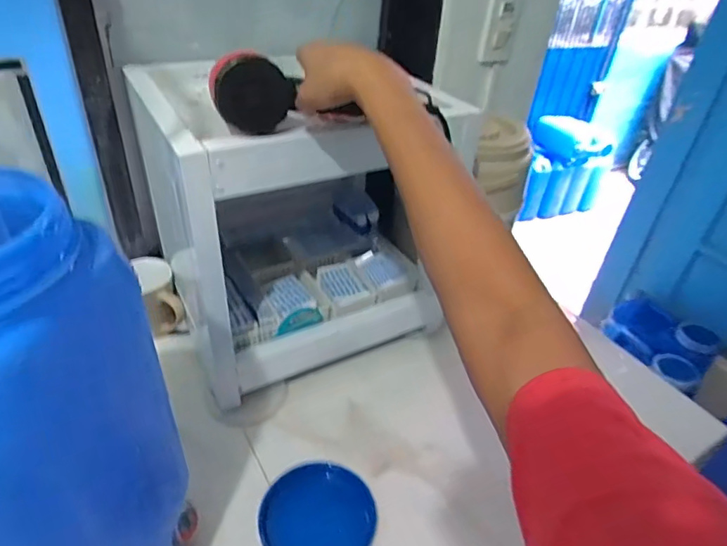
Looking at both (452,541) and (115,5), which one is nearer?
(452,541)

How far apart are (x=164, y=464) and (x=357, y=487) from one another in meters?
0.24

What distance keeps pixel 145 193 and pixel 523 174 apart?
0.57m

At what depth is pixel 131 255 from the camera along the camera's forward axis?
73.3cm

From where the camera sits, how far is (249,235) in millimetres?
823

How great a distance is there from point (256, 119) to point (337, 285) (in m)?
0.32

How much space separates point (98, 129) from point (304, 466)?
0.48 meters

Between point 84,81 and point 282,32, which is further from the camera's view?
point 282,32

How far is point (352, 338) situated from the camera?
0.69 m

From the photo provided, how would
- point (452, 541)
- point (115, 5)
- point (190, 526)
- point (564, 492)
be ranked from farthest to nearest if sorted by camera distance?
point (115, 5) > point (452, 541) > point (190, 526) > point (564, 492)

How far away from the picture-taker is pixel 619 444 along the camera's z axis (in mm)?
231

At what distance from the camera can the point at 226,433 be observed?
0.64m

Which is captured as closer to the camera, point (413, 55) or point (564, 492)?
point (564, 492)

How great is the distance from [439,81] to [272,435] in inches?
24.55

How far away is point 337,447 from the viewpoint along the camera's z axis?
635 mm

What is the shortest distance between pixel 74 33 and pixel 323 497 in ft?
1.95

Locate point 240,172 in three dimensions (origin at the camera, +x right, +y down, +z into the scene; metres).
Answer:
(-0.118, -0.096, 0.479)

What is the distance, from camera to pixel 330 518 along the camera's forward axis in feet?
1.77

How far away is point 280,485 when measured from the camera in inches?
21.41

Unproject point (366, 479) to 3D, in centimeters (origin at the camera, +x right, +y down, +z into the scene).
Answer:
(0.4, 25.1, 60.8)

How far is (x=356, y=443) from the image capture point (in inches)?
25.01

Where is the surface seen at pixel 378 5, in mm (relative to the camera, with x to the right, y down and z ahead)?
(24, -421, 785)

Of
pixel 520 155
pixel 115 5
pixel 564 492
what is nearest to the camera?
pixel 564 492
